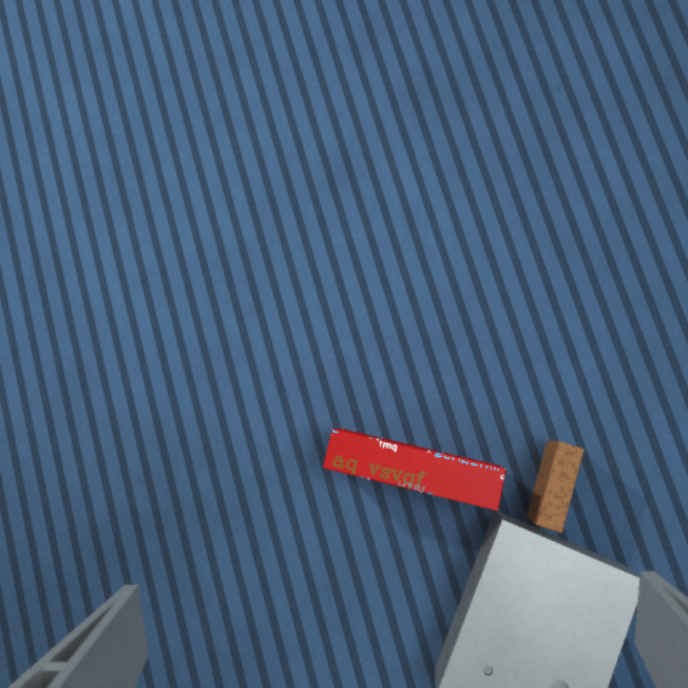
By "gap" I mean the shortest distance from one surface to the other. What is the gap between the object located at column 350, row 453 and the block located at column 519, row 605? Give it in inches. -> Roughly 0.3 in.
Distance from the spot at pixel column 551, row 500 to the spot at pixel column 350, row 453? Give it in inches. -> Roughly 5.0 in.
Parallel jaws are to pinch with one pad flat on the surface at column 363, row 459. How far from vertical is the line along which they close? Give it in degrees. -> Roughly 0 deg.
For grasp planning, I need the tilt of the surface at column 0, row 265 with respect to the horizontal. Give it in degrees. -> Roughly 0 deg.
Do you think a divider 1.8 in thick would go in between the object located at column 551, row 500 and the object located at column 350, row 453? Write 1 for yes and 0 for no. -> 0
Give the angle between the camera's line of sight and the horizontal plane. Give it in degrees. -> Roughly 78 deg.
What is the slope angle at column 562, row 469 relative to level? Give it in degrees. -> Roughly 0 deg.
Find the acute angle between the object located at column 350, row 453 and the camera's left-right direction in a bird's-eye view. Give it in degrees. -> Roughly 13 deg.
